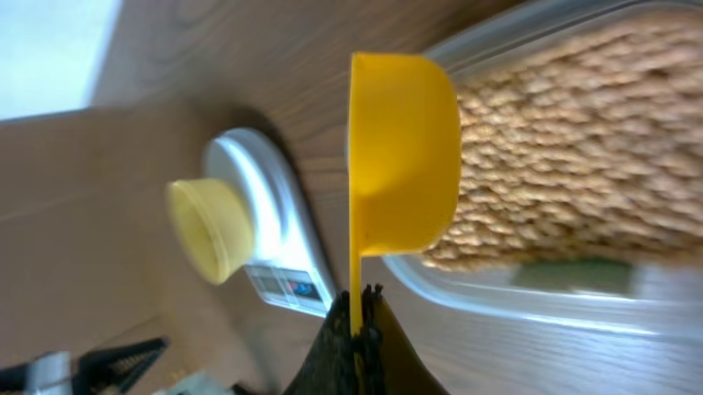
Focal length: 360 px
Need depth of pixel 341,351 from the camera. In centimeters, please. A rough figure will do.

Around 7 centimeters.

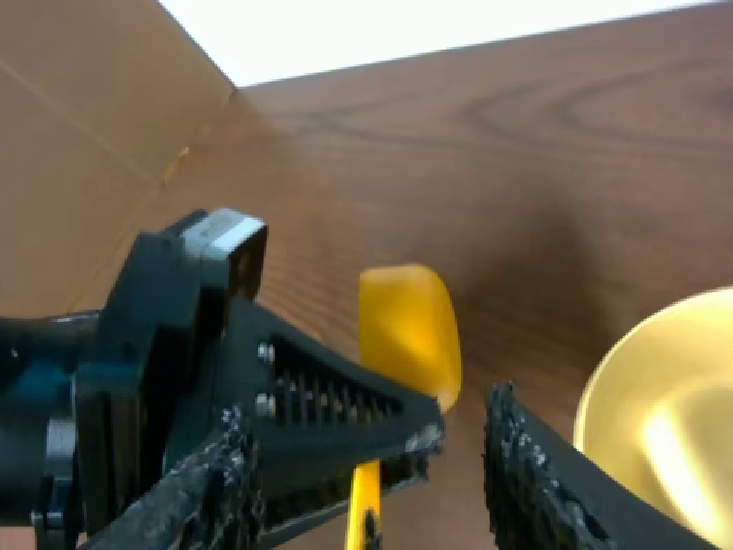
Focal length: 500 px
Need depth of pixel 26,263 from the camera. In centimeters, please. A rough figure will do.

Around 67 centimeters.

